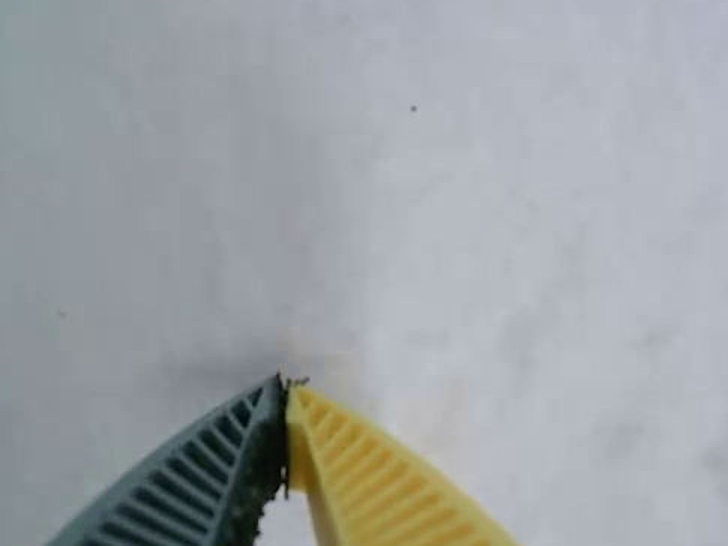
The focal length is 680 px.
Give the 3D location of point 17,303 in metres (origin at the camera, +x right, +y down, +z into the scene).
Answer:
(-0.063, 0.006, 0.120)

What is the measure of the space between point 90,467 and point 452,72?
0.323 feet

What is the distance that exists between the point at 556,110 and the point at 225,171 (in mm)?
59

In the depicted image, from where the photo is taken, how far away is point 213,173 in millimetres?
120

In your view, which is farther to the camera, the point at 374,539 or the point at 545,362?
the point at 545,362

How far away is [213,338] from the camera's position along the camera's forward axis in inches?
4.87

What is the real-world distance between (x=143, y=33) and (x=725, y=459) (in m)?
0.133

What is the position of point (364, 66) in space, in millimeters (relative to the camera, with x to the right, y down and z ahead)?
(0, -36, 119)

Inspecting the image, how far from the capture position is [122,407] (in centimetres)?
12.4

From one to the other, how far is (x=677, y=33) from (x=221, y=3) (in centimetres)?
7.9

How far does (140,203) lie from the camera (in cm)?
11.9

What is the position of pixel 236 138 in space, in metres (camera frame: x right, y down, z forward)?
(-0.023, -0.024, 0.119)

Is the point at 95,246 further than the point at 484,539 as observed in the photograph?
Yes

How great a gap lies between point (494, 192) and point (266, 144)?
0.042 metres

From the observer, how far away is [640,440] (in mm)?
132

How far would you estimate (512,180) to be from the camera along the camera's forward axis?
0.406 feet

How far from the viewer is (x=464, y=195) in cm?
12.3

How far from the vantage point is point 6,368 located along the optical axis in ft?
0.399

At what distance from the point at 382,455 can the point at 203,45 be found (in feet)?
0.247

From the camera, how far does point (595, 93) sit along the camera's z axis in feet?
0.402

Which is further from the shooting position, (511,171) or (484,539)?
(511,171)
